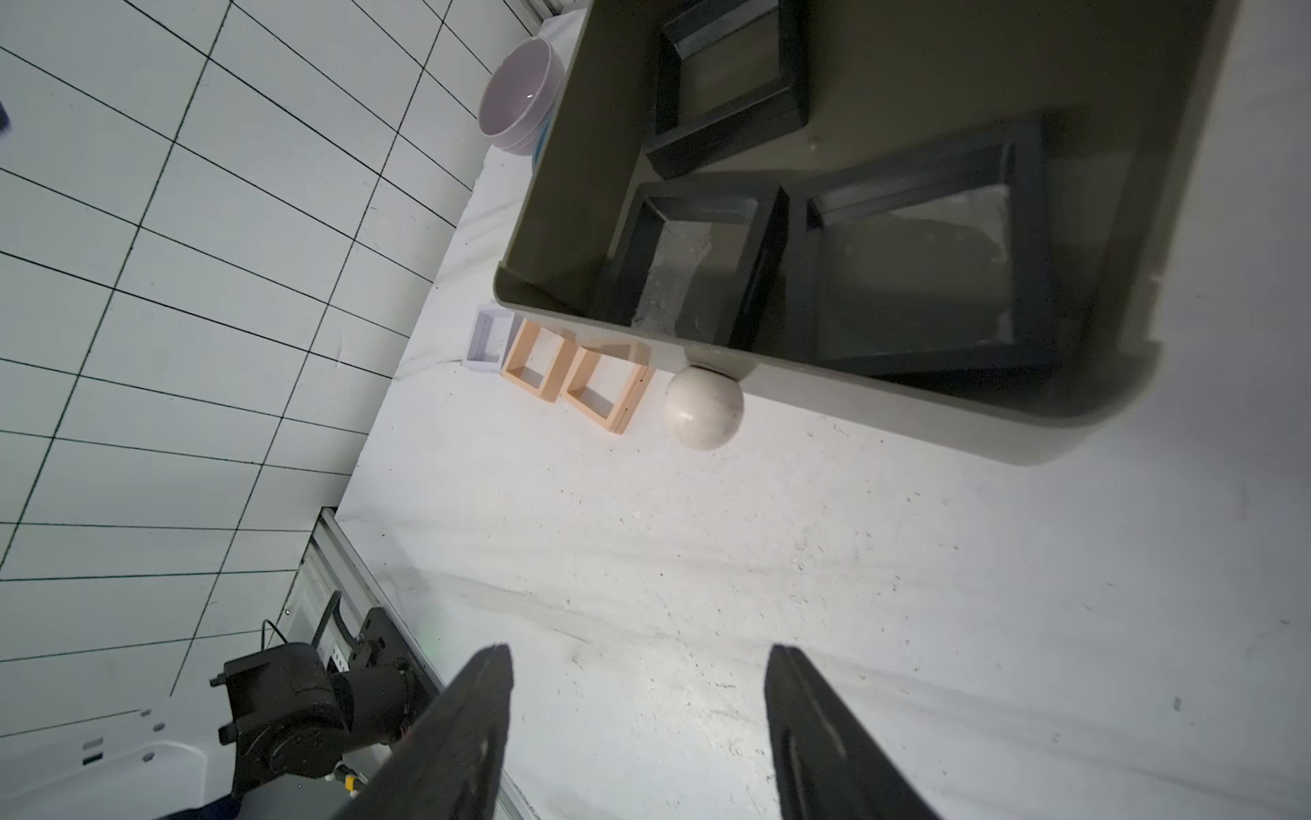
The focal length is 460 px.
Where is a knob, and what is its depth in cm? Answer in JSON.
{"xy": [703, 406], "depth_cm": 14.9}
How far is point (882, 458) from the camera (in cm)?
27.8
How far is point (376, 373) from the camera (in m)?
0.63
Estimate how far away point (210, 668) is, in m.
0.59
